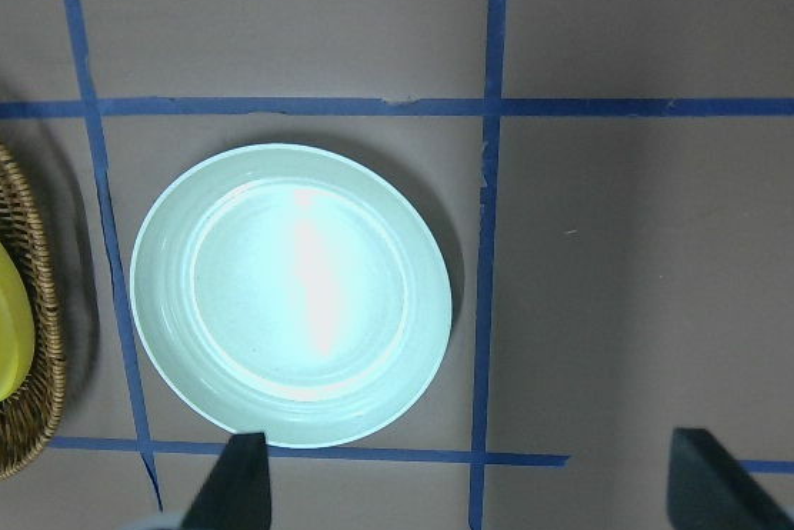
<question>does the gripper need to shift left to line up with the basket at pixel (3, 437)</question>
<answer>Yes.</answer>
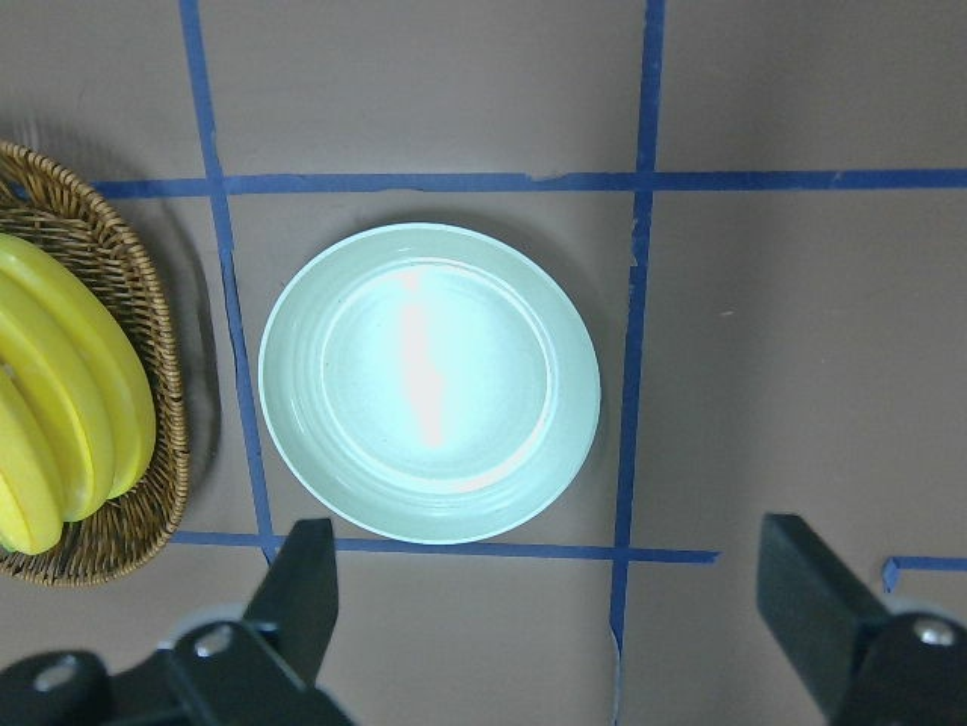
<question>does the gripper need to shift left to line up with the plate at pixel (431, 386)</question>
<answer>Yes.</answer>
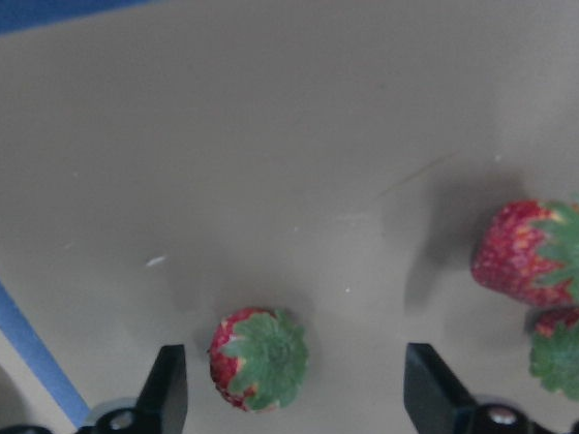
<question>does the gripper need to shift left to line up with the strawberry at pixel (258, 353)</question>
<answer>Yes.</answer>
